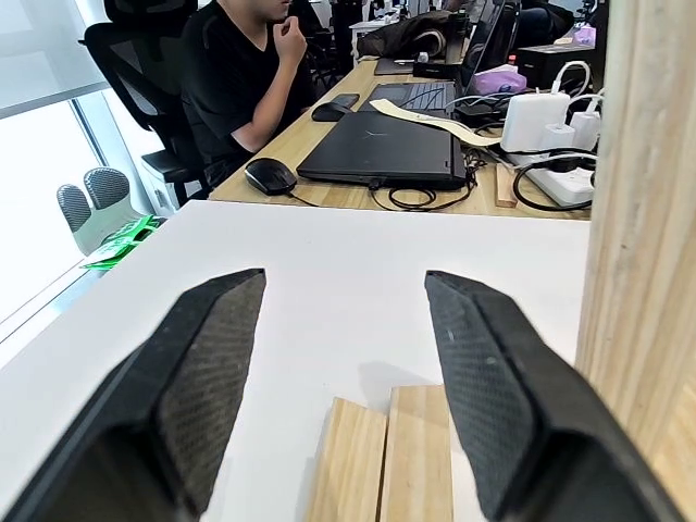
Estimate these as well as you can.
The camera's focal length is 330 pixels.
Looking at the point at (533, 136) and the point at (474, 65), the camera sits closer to the point at (533, 136).
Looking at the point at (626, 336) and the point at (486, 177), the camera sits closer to the point at (626, 336).
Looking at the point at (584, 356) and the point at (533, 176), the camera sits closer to the point at (584, 356).
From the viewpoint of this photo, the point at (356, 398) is nine inches away.
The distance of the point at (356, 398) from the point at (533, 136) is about nineteen inches.
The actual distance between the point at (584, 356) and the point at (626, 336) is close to one inch.
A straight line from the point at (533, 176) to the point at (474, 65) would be twenty-three inches long.
